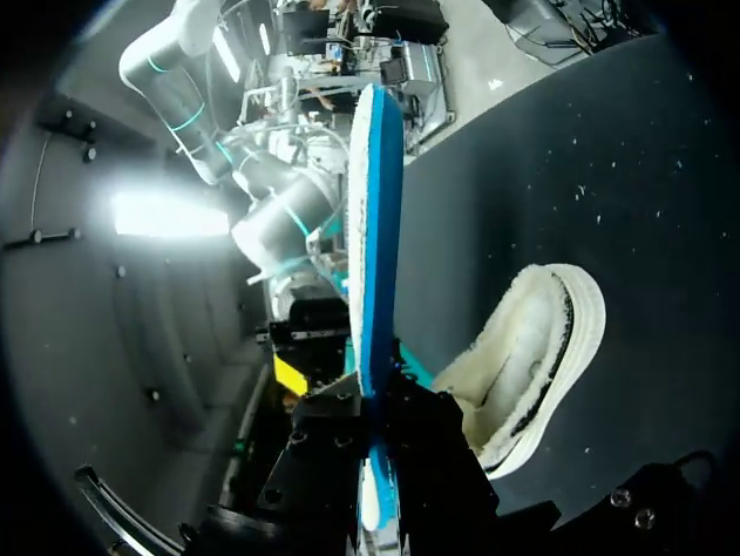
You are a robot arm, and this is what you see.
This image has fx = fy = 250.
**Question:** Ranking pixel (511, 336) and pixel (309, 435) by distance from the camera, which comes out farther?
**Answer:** pixel (511, 336)

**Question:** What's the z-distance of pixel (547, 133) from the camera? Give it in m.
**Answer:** roughly 0.138 m

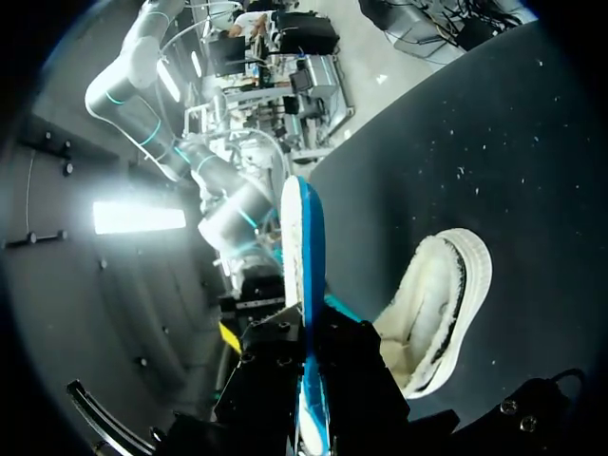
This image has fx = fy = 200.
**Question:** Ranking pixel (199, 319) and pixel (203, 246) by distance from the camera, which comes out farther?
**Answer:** pixel (203, 246)

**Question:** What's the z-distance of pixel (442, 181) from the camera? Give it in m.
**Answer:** roughly 0.169 m

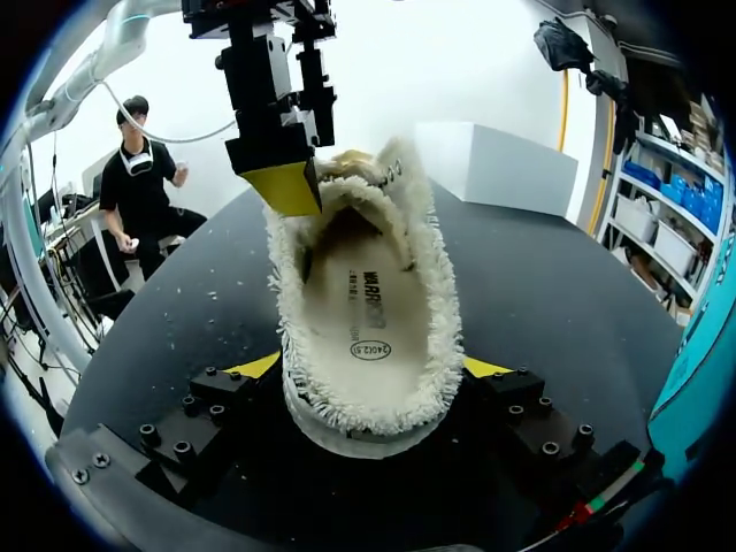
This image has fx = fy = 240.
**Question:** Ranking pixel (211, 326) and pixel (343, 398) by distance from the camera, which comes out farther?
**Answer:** pixel (211, 326)

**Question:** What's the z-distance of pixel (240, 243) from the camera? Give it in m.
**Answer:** roughly 0.228 m

